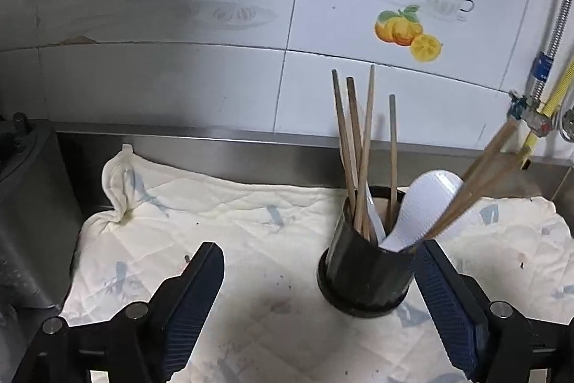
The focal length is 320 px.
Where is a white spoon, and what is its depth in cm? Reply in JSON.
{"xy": [424, 209], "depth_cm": 28.5}
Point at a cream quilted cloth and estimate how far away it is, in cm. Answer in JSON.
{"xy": [265, 345], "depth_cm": 27.8}
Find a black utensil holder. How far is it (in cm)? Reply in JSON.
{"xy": [365, 274], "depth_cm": 29.6}
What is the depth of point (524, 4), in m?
0.36
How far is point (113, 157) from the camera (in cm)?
33.1
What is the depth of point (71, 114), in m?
0.33
